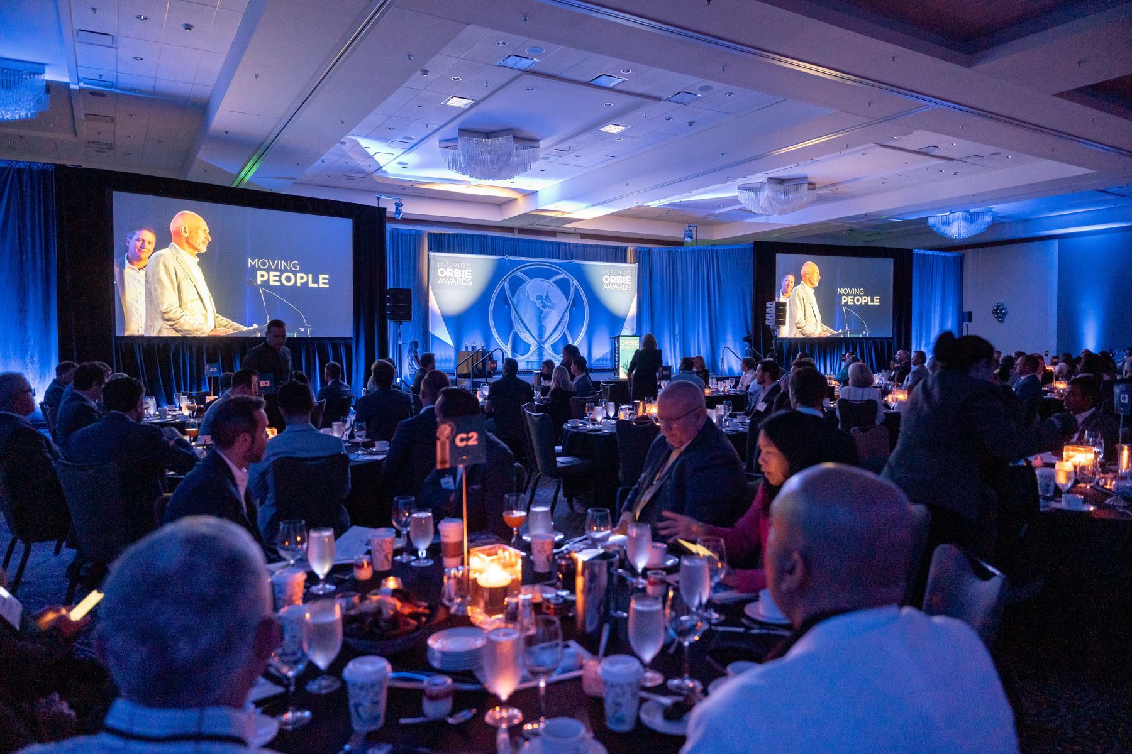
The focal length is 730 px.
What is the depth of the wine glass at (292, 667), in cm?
156.9
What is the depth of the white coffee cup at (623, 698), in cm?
145.2
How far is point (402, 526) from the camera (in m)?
2.676
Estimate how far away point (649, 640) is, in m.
1.595
